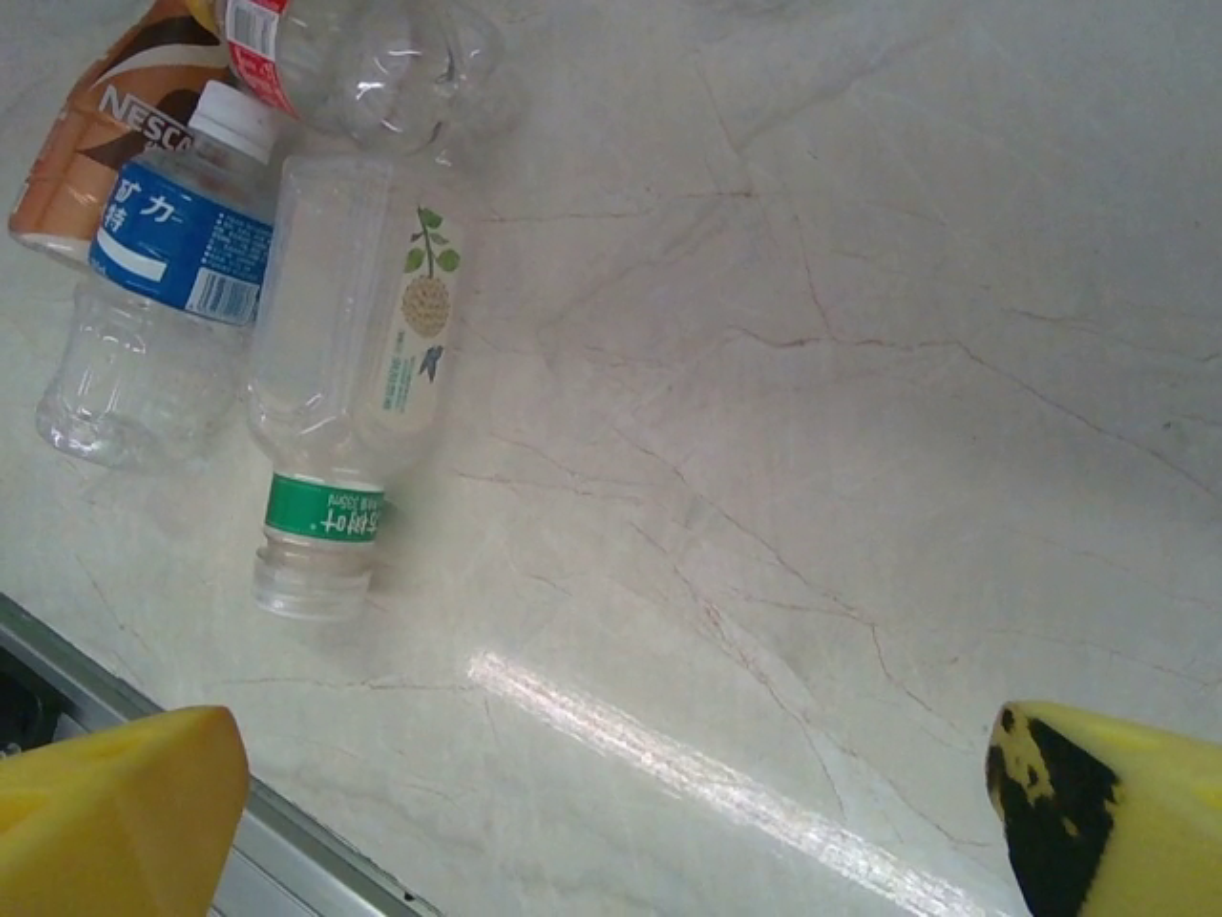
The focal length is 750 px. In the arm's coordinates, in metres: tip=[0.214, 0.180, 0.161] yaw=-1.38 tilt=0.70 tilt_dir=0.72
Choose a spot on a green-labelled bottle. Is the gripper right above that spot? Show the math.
Green-labelled bottle: at (354, 402)
Where the gripper would land: (804, 631)
Offset right in the picture ~ -0.136 m
Offset up in the picture ~ 0.076 m
Picture right, in the arm's axes = (cos(yaw), sin(yaw)) = (cos(-1.38), sin(-1.38)) = (0.190, -0.982)
Picture up, in the arm's axes = (-sin(yaw), cos(yaw)) = (0.982, 0.190)
Move = offset right * picture right + offset up * picture up = -0.136 * (0.190, -0.982) + 0.076 * (0.982, 0.190) = (0.049, 0.148) m
Goal = tip + move = (0.214, 0.180) + (0.049, 0.148) = (0.263, 0.328) m
Distance to move = sqrt(0.049**2 + 0.148**2) = 0.156 m
Lined up (within 0.02 m)? 0.156 >= 0.02, so no
